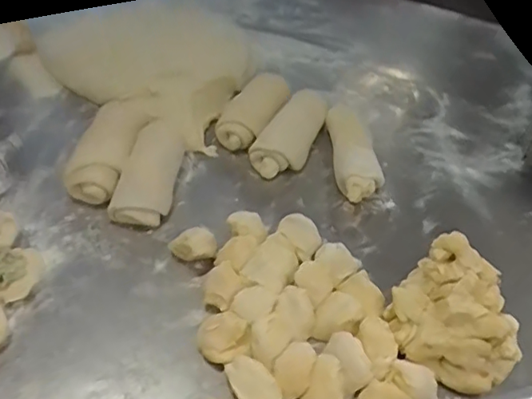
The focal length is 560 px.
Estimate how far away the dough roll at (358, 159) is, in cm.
69.0
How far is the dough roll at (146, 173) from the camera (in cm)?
65.7
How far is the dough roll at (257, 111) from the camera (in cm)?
74.7
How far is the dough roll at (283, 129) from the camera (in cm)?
71.7
